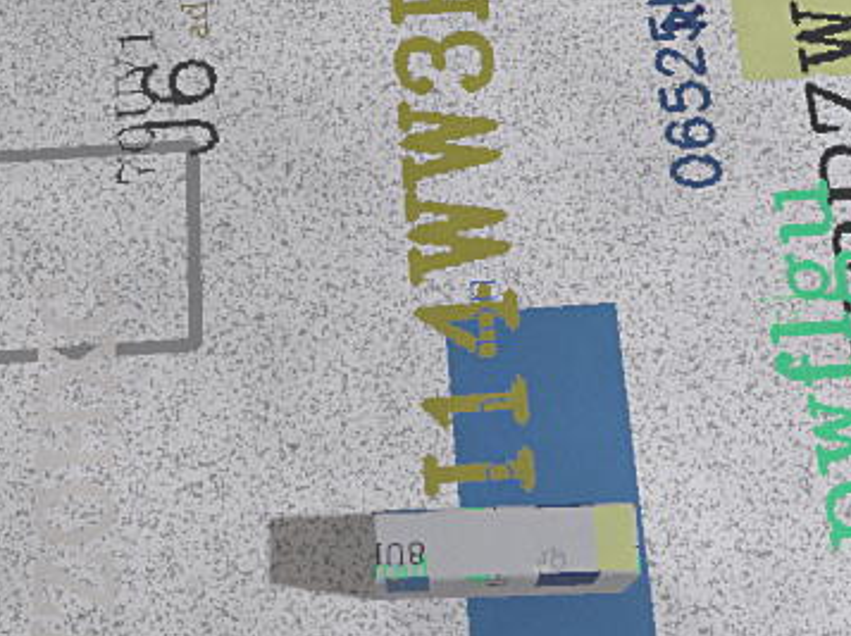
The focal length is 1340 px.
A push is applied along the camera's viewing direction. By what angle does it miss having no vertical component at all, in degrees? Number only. 70
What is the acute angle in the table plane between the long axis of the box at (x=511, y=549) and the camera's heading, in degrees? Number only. 88
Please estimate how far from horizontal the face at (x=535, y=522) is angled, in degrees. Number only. 0
